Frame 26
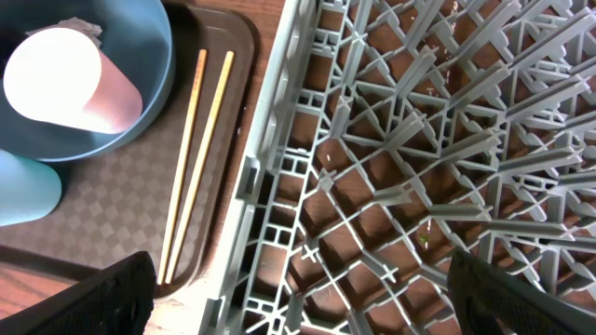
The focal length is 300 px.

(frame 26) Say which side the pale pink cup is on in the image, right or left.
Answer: left
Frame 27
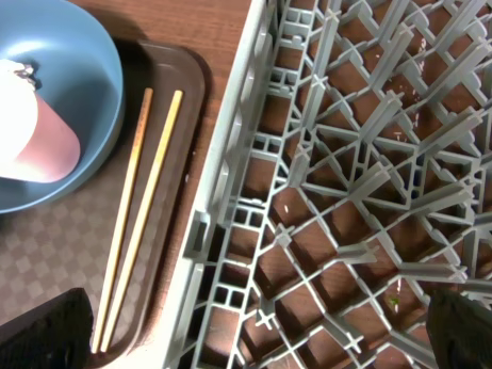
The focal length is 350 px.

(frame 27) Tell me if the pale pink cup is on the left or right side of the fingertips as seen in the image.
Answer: left
